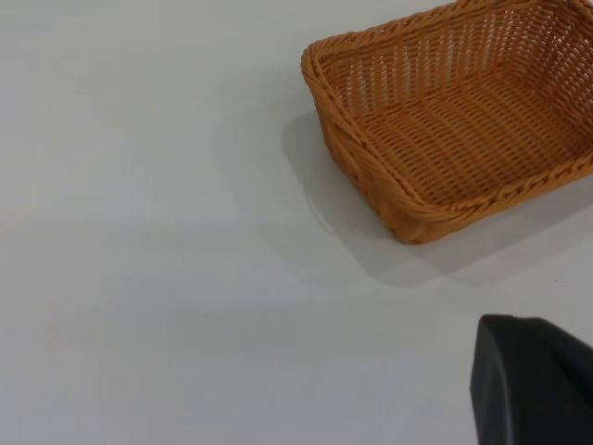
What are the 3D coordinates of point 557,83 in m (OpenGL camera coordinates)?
(0.253, 0.145, -0.570)

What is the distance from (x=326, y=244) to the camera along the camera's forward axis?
0.48 m

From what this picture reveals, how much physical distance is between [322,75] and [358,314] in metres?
0.20

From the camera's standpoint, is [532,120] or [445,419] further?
[532,120]

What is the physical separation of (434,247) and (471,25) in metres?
0.22

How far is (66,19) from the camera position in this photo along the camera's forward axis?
1.975ft

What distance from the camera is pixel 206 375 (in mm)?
425

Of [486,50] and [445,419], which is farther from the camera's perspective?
[486,50]

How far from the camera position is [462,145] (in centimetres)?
54.7

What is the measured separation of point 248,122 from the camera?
0.55 m

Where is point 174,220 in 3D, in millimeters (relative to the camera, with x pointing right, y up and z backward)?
(-112, 8, -495)

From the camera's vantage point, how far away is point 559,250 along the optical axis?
486 millimetres

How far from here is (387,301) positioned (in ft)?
1.50

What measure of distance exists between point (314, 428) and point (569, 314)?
0.22 meters

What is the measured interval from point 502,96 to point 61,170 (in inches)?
17.05

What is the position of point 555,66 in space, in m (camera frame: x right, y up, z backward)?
(0.249, 0.162, -0.566)

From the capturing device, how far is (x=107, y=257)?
47.5cm

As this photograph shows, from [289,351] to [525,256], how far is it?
0.709 ft

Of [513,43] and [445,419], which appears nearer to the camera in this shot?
[445,419]

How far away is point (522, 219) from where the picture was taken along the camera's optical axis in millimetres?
504

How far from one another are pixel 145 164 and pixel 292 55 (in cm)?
19.5
